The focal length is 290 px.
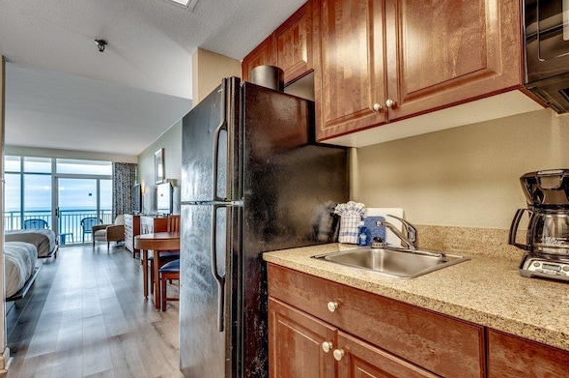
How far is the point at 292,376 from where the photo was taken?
3.96 feet

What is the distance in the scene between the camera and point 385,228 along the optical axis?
158 centimetres

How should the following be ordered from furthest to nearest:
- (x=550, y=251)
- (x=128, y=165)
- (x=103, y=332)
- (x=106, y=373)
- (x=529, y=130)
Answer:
(x=128, y=165)
(x=103, y=332)
(x=106, y=373)
(x=529, y=130)
(x=550, y=251)

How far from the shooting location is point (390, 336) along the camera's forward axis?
2.80 feet

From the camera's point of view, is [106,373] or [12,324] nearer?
[106,373]

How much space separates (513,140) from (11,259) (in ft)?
12.9

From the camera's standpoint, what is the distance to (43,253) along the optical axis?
463 cm

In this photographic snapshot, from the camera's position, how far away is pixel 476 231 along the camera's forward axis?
130 centimetres

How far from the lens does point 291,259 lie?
1240mm

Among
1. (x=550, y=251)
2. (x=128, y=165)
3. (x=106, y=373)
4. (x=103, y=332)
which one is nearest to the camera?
(x=550, y=251)

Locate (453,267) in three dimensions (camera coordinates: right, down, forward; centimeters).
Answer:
(62, 29, 108)

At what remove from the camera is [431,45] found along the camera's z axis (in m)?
1.08

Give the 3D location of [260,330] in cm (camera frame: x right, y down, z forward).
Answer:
(-12, 68, 139)

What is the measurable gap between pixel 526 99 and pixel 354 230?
915 mm

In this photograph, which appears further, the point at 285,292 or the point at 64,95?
the point at 64,95

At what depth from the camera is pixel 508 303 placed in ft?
2.33

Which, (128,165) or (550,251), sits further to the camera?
(128,165)

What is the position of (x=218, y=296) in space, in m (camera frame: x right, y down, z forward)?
(-0.32, 0.52, 1.39)

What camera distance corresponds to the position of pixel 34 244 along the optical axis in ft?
14.9

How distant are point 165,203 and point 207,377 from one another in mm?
4527

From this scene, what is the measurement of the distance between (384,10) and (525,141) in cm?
78

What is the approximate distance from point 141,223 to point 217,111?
5.41 m

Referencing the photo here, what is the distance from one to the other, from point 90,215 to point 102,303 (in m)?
6.35
